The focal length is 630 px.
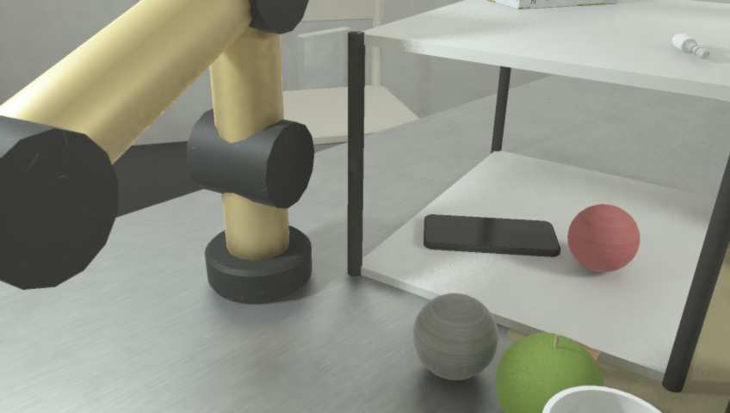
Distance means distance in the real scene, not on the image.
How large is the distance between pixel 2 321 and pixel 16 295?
40 mm

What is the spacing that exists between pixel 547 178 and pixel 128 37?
59.5 centimetres

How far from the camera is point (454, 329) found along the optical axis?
1.513 feet

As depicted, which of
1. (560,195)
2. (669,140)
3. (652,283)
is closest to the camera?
(652,283)

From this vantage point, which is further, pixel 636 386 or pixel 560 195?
pixel 560 195

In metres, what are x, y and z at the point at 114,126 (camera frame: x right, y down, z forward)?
(-0.138, -0.044, 0.347)

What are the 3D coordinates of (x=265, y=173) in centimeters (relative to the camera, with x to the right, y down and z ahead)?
(-8.2, -2.7, 52.1)

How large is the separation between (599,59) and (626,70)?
0.030 m

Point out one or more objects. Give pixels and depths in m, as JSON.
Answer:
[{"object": "phone", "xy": [491, 235], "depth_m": 0.670}, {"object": "ball", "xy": [454, 336], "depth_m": 0.460}, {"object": "plug", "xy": [689, 46], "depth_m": 0.465}]

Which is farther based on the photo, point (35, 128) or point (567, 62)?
point (567, 62)

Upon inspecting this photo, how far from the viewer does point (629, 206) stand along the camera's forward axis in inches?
29.77

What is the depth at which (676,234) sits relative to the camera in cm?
69.4

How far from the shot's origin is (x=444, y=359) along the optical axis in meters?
0.463

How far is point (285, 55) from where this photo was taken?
279.4 cm

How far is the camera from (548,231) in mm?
678

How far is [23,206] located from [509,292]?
0.429 metres

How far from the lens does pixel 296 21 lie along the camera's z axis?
20.15 inches

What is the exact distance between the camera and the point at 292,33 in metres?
2.759
